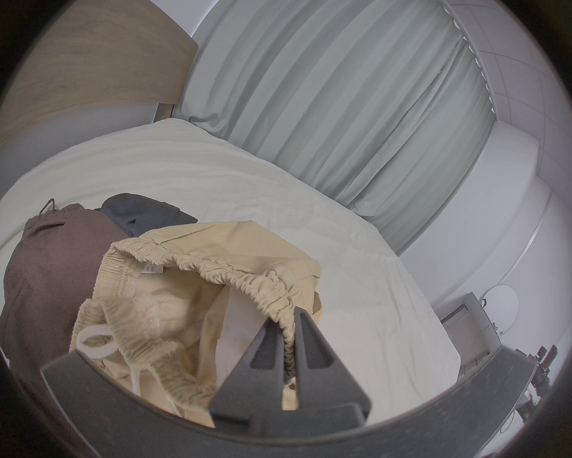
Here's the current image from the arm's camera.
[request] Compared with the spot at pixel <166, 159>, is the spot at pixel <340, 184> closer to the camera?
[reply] no
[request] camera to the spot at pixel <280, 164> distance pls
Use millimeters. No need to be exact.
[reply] about 1060 mm
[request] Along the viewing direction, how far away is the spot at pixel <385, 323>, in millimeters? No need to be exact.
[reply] about 356 mm
